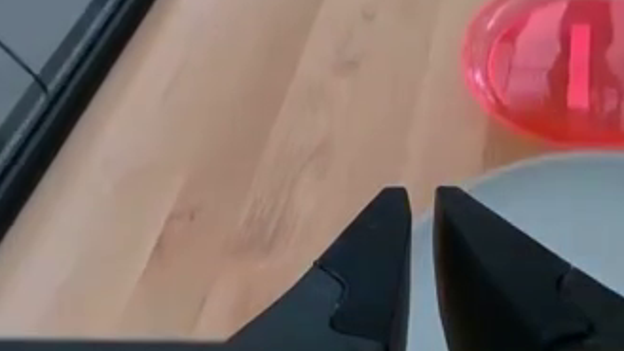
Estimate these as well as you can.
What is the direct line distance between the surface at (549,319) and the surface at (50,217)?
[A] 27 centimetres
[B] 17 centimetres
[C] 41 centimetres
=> C
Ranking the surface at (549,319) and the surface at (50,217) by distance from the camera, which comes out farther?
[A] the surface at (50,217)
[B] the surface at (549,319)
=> A
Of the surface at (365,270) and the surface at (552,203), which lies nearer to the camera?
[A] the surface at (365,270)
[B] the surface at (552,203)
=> A
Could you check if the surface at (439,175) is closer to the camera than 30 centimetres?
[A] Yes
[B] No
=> B
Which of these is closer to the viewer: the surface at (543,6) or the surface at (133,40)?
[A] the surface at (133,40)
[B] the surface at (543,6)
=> B
